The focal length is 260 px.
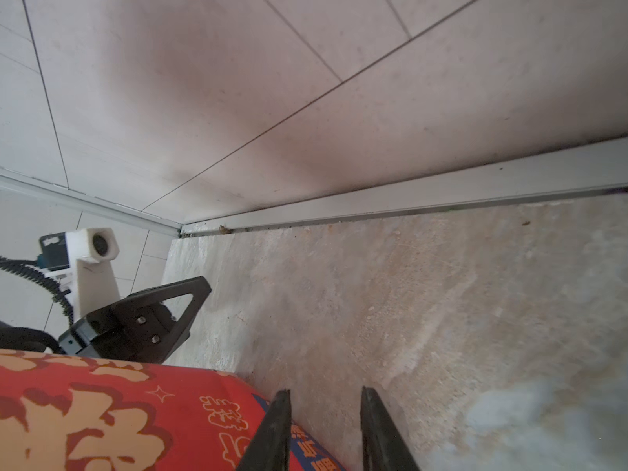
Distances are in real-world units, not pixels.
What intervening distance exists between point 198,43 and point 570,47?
0.502ft

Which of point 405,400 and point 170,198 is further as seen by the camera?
point 170,198

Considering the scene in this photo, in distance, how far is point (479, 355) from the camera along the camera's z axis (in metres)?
0.117

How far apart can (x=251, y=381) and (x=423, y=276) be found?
189 mm

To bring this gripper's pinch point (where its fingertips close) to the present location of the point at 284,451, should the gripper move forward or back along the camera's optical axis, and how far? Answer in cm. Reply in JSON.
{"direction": "back", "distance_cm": 1.8}

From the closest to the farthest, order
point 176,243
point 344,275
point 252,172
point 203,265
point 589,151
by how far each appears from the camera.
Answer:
point 589,151 → point 344,275 → point 252,172 → point 203,265 → point 176,243

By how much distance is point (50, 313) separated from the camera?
1.791 feet

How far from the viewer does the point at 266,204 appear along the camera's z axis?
0.341 meters

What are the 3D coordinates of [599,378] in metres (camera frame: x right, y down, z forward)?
(0.103, 0.048, 0.088)

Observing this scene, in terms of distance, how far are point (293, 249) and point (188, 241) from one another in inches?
13.83

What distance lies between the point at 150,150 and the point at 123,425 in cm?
22.9

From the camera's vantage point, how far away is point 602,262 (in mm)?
96

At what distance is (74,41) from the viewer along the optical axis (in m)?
0.153

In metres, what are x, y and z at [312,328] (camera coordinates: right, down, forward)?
(-0.001, 0.069, 0.204)

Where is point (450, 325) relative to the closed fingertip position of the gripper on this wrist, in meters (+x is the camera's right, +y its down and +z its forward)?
(0.067, -0.013, 0.039)

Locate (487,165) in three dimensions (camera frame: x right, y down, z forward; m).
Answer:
(0.100, -0.037, 0.150)

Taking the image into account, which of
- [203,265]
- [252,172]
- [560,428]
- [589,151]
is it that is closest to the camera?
[560,428]

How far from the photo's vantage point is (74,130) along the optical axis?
26.5cm

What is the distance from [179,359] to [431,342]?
397mm

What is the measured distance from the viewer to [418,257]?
15.4cm

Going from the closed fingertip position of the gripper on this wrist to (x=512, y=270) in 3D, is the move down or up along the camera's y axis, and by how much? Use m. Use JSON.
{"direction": "up", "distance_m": 0.041}

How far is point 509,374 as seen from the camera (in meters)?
0.107

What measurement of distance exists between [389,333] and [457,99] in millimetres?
121

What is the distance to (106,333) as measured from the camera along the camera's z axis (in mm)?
244

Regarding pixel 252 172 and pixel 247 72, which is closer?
pixel 247 72

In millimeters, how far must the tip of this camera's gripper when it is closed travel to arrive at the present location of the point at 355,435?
86
